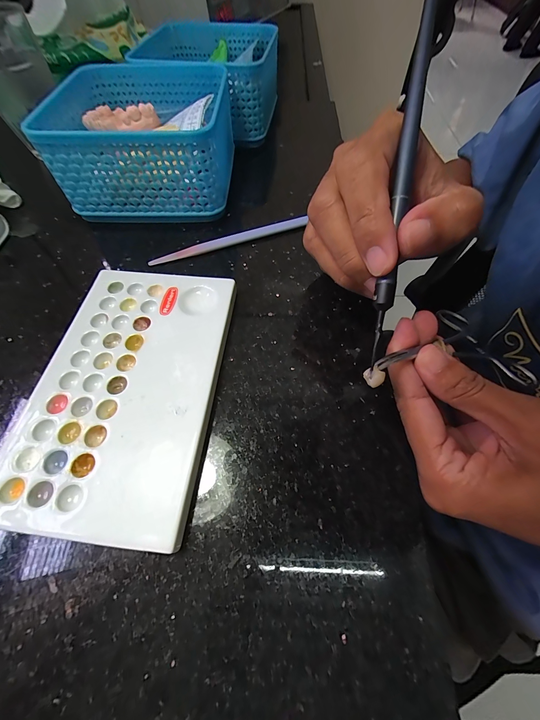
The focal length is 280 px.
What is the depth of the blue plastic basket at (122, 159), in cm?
24.2
